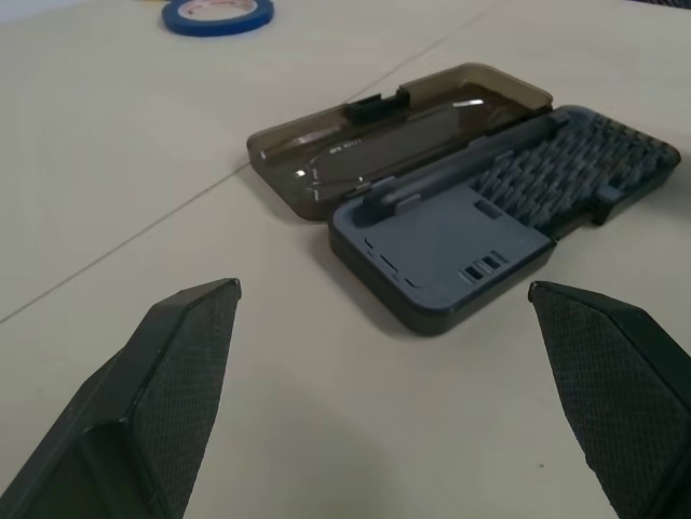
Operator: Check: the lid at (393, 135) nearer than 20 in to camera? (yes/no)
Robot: Yes.
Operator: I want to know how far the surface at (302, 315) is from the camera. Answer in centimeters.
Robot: About 18.4 cm.
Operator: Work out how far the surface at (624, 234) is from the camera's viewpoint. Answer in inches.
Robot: About 8.5 in.
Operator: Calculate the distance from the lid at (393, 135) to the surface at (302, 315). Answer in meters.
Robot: About 0.150 m.
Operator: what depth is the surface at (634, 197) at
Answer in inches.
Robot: About 8.9 in.
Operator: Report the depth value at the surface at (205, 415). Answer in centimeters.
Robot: About 7.8 cm.
